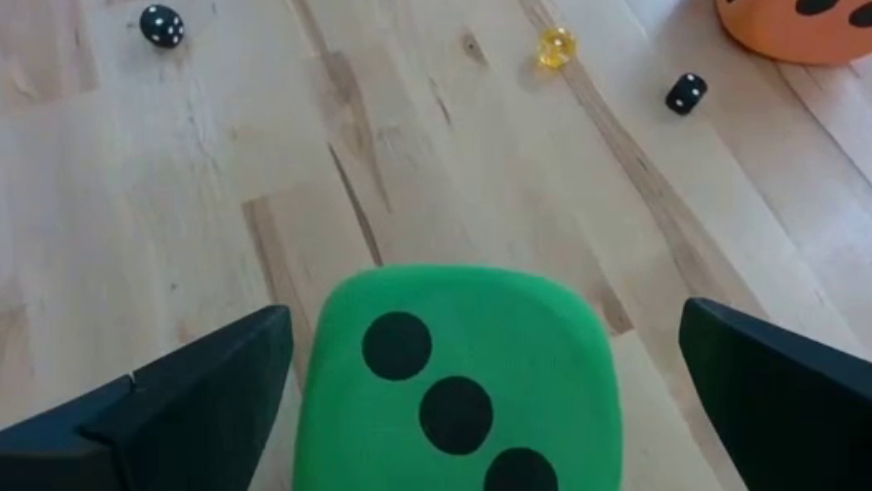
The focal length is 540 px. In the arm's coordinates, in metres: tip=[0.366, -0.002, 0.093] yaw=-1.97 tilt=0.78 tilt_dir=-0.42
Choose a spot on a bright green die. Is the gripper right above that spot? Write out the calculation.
Bright green die: at (460, 435)
Where the gripper would land: (489, 359)
Error right in the picture: about -0.007 m
Error up in the picture: about -0.017 m
Picture right, in the arm's axes = (cos(yaw), sin(yaw)) = (cos(-1.97), sin(-1.97)) = (-0.389, -0.921)
Picture up, in the arm's axes = (-sin(yaw), cos(yaw)) = (0.921, -0.389)
Move = error right * picture right + error up * picture up = -0.007 * (-0.389, -0.921) + (-0.017) * (0.921, -0.389) = (-0.013, 0.013) m
Goal = tip + move = (0.366, -0.002) + (-0.013, 0.013) = (0.353, 0.011) m
Length of the move = sqrt((-0.013)^2 + 0.013^2) = 0.018 m
Lined up (within 0.02 m)? 0.018 < 0.02, so yes
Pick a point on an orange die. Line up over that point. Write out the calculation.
Orange die: at (818, 2)
Where the gripper would land: (489, 359)
Error right in the picture: about 0.160 m
Error up in the picture: about 0.172 m
Picture right, in the arm's axes = (cos(yaw), sin(yaw)) = (cos(-1.97), sin(-1.97)) = (-0.389, -0.921)
Picture up, in the arm's axes = (-sin(yaw), cos(yaw)) = (0.921, -0.389)
Move = error right * picture right + error up * picture up = 0.160 * (-0.389, -0.921) + 0.172 * (0.921, -0.389) = (0.096, -0.214) m
Goal = tip + move = (0.366, -0.002) + (0.096, -0.214) = (0.462, -0.216) m
Length of the move = sqrt(0.096^2 + (-0.214)^2) = 0.235 m
Lined up already (within 0.02 m)? 0.235 >= 0.02, so no
